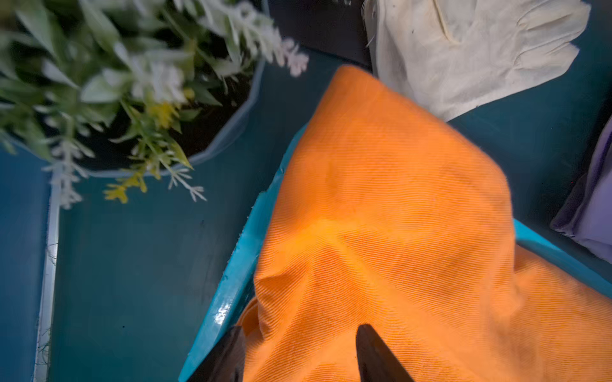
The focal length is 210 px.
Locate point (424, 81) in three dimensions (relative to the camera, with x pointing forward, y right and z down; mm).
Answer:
(232, 132, -119)

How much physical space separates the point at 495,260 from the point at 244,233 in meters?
0.166

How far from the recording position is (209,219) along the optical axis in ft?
0.758

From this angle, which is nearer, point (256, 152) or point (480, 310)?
point (480, 310)

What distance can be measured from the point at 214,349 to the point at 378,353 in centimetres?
5.7

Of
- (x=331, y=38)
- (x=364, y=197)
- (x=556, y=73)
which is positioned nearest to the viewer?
(x=364, y=197)

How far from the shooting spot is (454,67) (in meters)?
0.232

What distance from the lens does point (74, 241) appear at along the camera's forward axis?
21.6cm

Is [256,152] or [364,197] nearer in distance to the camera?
[364,197]

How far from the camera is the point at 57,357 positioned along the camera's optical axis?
0.785 feet

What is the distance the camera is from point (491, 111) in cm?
25.6

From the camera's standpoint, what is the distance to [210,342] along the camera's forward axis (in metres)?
0.150

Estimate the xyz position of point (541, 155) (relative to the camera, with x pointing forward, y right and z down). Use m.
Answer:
(0.280, 0.313, -0.053)

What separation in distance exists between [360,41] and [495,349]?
10.70 inches

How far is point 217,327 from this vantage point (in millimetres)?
148

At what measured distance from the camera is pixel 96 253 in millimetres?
221
